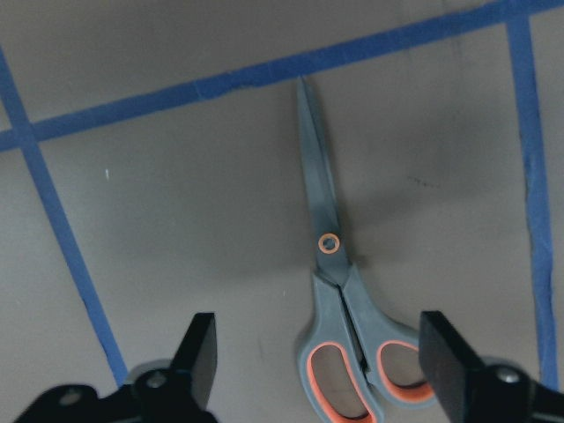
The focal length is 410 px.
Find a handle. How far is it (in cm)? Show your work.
Pixel: (330, 330)
Endpoints: (298, 366), (353, 347)
Apparent size = sqrt((353 - 298)**2 + (366 - 347)**2) = 58 px
Actual size ~ 3.2 cm
Distance = focal length * actual size / apparent size = 410 * 3.2 / 58 = 22.6 cm
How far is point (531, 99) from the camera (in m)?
0.19
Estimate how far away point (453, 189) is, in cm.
20.5
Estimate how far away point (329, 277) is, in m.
0.22
